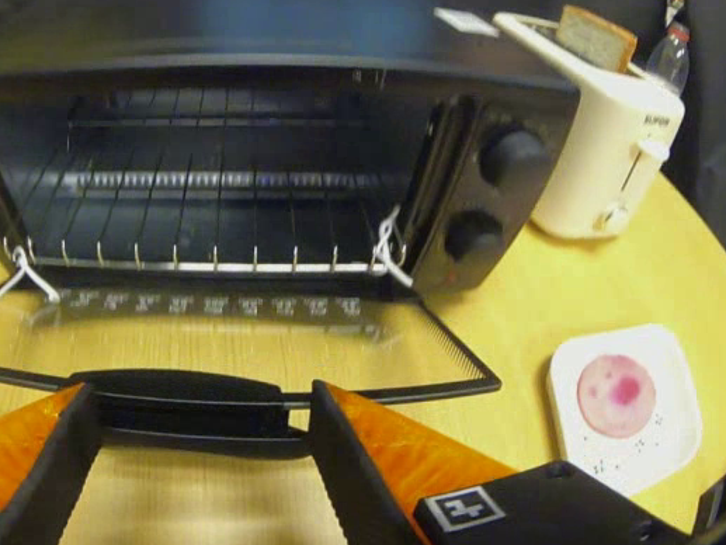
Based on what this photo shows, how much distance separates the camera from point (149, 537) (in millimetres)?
170

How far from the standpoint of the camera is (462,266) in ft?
0.938

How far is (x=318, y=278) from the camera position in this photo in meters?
0.279

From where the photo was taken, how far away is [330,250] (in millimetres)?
283

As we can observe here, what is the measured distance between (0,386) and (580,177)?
458 mm

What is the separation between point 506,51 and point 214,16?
0.531 ft

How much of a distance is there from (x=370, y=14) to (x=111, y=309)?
259mm

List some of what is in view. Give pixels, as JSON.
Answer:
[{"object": "toaster oven", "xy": [231, 170]}, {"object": "white pop-up toaster", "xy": [603, 141]}, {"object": "white plate", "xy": [662, 451]}, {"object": "bread slice", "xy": [597, 37]}]

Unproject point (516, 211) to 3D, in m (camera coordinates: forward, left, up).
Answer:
(0.257, -0.093, 0.037)

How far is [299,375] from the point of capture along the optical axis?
0.253 meters

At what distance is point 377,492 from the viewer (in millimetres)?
92

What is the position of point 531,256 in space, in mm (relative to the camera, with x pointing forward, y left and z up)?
(381, -152, 10)

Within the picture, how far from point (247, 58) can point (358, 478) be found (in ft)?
0.551

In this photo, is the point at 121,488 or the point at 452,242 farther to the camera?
the point at 452,242

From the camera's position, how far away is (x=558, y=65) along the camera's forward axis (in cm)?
33.3

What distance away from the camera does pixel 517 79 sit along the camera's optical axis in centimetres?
19.0

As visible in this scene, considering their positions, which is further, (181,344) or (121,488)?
(181,344)

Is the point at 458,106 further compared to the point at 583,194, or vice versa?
the point at 583,194
